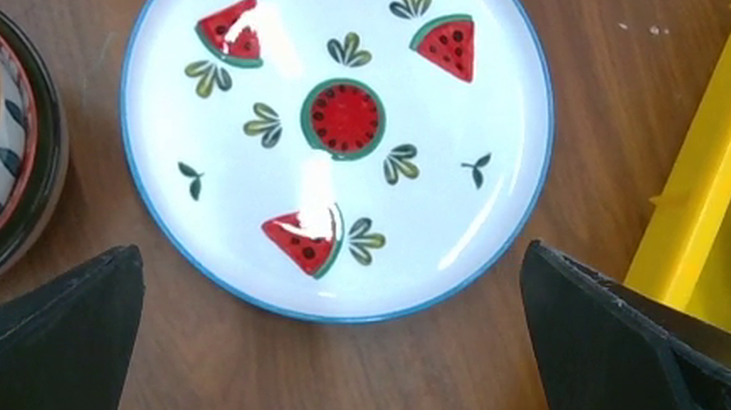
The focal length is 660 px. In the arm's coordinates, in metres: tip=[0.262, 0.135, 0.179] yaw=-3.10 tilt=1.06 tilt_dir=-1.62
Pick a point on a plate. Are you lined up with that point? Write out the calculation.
Plate: at (340, 110)
Going straight down, the gripper lands at: (277, 278)
Error right in the picture ≈ 0.030 m
Error up in the picture ≈ 0.082 m
Picture right, in the arm's axes = (cos(yaw), sin(yaw)) = (cos(-3.10), sin(-3.10)) = (-0.999, -0.042)
Picture up, in the arm's axes = (-sin(yaw), cos(yaw)) = (0.042, -0.999)
Move = error right × picture right + error up × picture up = 0.030 × (-0.999, -0.042) + 0.082 × (0.042, -0.999) = (-0.027, -0.083) m
Target = tip + move = (0.262, 0.135) + (-0.027, -0.083) = (0.235, 0.052) m
Distance to move = √((-0.027)² + (-0.083)²) = 0.087 m
Lined up (within 0.02 m)? 0.087 ≥ 0.02, so no
